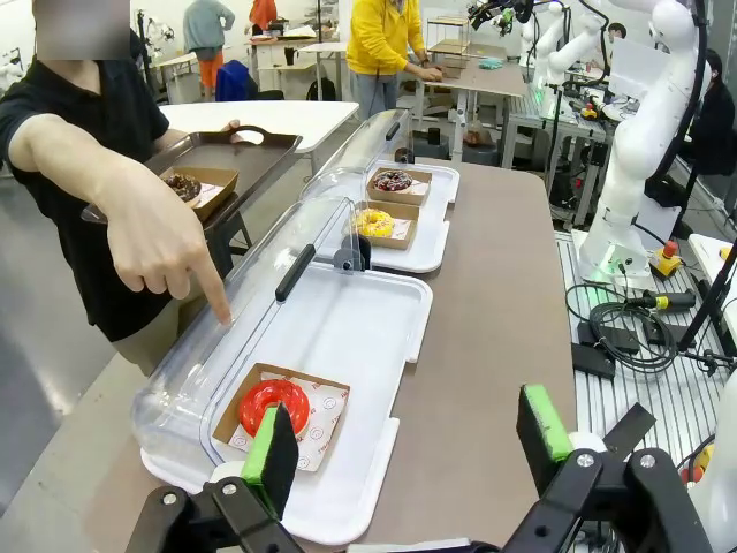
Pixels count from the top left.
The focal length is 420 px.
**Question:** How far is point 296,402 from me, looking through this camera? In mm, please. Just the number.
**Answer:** 512

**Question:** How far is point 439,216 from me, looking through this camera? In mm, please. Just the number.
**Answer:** 890

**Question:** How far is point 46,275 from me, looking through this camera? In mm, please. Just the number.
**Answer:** 2037

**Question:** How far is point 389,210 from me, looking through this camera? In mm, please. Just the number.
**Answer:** 902

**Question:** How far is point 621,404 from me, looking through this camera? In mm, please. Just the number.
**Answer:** 691

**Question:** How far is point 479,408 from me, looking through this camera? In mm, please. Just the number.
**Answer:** 572

